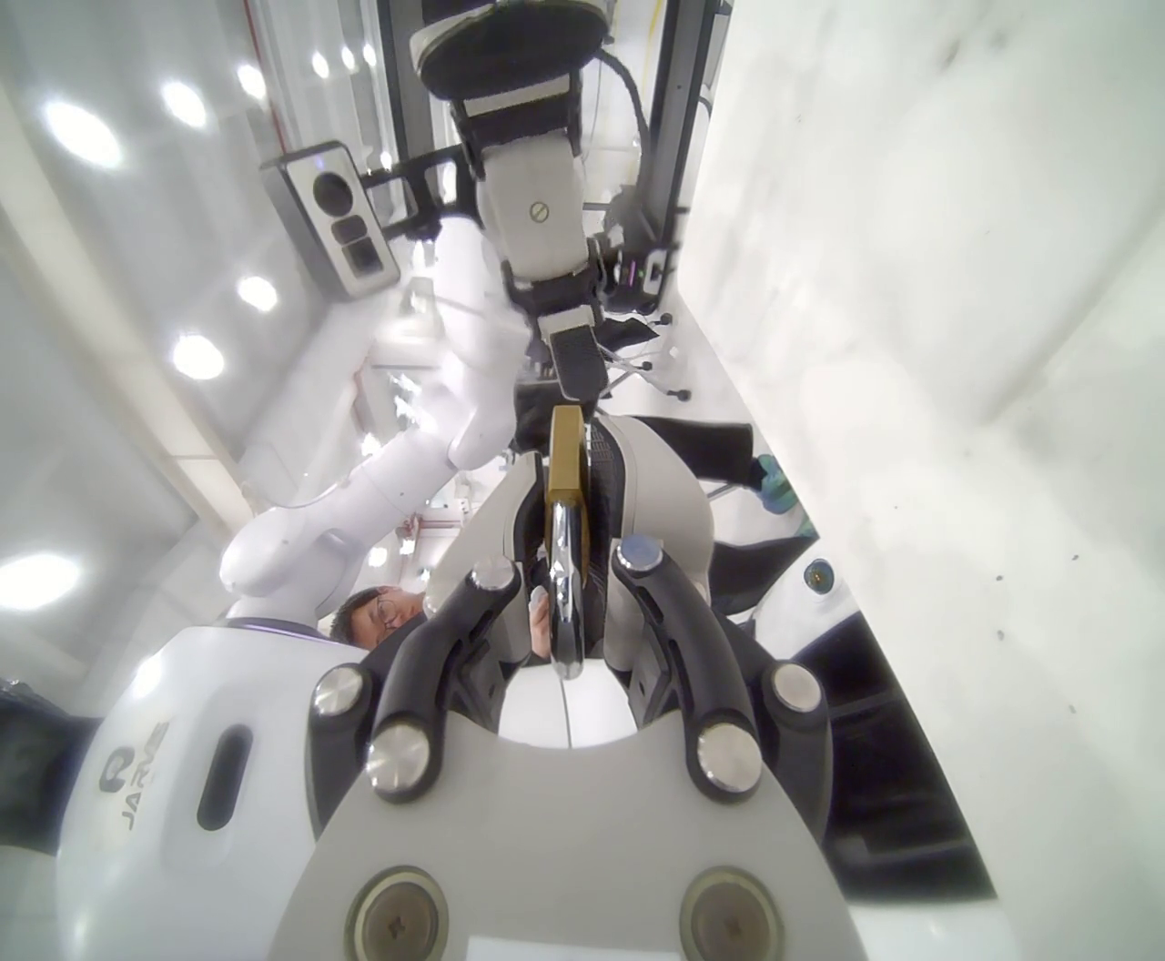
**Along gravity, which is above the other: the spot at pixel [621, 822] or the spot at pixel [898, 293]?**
The spot at pixel [621, 822] is higher.

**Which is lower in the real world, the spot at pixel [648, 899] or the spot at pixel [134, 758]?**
It's the spot at pixel [648, 899].

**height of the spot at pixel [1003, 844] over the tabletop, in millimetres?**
Its height is 0 millimetres.

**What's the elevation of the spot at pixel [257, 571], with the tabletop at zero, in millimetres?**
Its height is 479 millimetres.

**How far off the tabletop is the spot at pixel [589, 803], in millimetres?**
Its height is 167 millimetres.

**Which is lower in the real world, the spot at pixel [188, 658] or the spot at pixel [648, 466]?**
It's the spot at pixel [648, 466].

